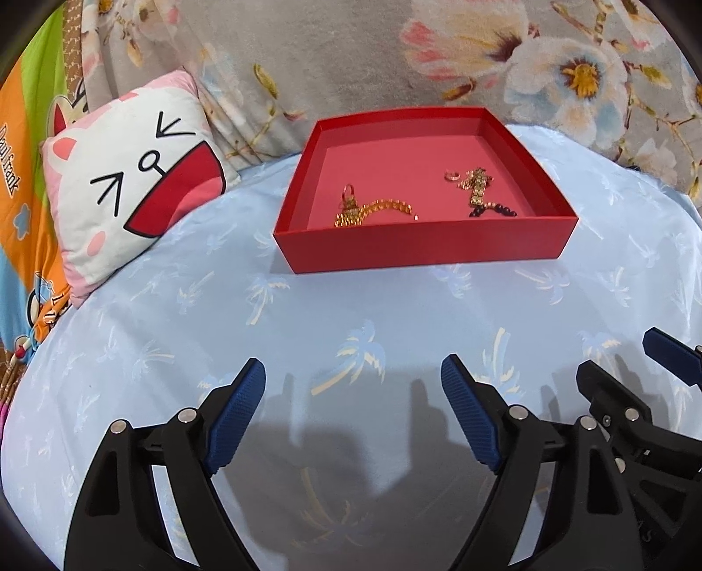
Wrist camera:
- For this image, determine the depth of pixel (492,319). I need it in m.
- 0.162 m
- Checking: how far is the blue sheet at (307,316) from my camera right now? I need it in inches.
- 7.5 in
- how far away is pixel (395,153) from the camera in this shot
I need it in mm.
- 320 mm
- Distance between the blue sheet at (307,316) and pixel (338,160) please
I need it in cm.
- 23.7 cm
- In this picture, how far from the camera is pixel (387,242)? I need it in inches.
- 7.5 in
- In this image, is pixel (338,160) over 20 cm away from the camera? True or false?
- true
